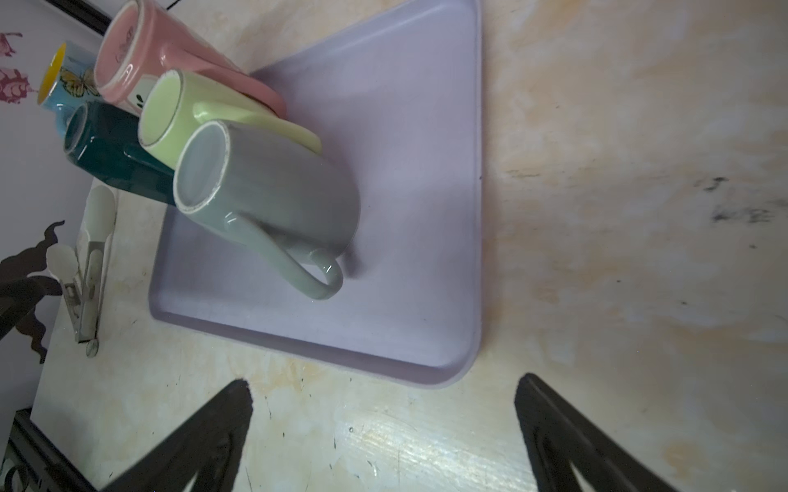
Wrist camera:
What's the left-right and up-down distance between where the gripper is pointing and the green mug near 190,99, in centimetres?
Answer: Left: 13.2 centimetres; up: 8.2 centimetres.
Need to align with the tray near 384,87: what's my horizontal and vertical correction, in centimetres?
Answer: Left: 0.2 centimetres; up: 8.9 centimetres.
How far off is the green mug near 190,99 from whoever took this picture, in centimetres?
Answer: 18.5 centimetres.
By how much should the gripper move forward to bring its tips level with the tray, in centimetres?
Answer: 20.4 centimetres.
